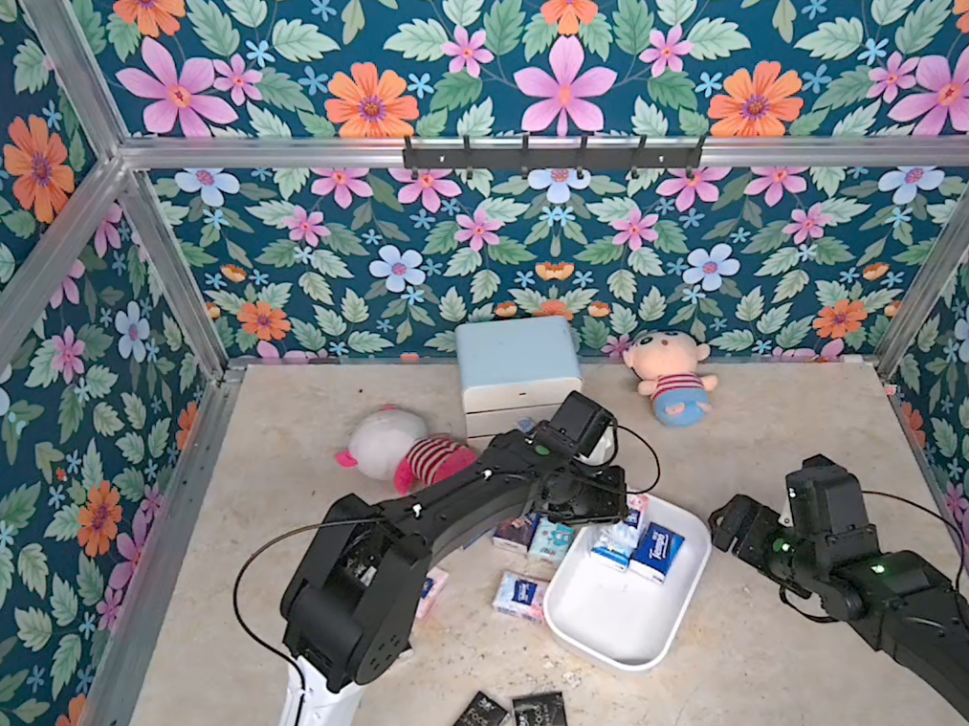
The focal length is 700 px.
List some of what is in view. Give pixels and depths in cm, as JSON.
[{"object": "black packet", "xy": [481, 716], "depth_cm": 83.0}, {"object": "black packet", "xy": [536, 715], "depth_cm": 83.3}, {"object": "black hook rail", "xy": [467, 159], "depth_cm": 93.9}]
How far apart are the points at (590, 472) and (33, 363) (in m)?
0.67
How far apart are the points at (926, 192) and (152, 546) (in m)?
1.26
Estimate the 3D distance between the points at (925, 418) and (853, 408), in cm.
11.2
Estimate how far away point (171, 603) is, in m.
0.95
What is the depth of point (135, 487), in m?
1.04
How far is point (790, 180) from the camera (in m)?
1.00
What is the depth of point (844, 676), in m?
0.89
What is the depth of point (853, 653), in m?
0.90
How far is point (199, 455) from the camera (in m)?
1.15
